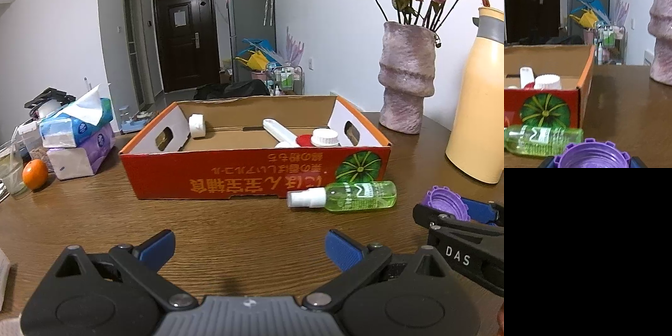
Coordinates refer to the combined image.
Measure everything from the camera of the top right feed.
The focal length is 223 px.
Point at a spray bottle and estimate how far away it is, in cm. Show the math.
Location: (533, 140)
Edge pixels: (527, 155), (529, 125)
Size in the image = sqrt((529 - 527)**2 + (155 - 125)**2) = 30 px
Physical size ~ 3.2 cm
Depth = focal length * physical size / size in the image = 223 * 3.2 / 30 = 23.8 cm
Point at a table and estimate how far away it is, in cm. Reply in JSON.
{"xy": [652, 120], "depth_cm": 31.6}
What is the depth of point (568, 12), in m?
2.759
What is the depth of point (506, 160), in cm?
23.0
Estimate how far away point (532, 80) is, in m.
0.391
